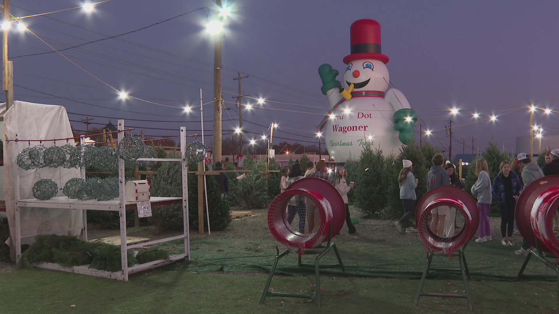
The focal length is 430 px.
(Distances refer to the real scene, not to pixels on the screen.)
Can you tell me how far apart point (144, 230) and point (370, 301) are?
22.2ft

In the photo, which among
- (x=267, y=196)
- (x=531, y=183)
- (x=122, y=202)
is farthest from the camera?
(x=267, y=196)

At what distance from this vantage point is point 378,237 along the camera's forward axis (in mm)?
8898

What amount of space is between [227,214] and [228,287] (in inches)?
192

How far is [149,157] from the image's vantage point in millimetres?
6625

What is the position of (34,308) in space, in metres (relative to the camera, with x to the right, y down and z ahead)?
(-2.57, 1.59, 4.54)

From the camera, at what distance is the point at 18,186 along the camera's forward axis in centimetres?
666

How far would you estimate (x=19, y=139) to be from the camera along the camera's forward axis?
678 cm

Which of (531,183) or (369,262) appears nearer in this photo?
(531,183)

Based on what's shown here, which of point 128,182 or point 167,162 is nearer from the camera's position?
point 128,182

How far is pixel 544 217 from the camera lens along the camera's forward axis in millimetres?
4008

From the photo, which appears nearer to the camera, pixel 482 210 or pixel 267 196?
pixel 482 210

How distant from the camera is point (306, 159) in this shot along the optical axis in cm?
1883

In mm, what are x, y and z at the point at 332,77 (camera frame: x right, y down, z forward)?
(2324, -3489, 19047)

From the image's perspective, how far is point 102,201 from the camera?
6.01m

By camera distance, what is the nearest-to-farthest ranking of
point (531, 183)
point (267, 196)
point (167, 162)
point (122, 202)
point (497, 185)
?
point (531, 183), point (122, 202), point (497, 185), point (167, 162), point (267, 196)

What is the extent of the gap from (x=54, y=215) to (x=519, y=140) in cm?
4597

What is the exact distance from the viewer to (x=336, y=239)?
28.5 feet

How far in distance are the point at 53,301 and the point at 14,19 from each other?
663cm

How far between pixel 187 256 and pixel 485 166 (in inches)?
217

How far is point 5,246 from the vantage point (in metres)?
6.97

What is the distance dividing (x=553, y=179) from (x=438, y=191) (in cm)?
112

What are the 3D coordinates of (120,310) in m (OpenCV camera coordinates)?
(-1.64, 1.59, 4.46)
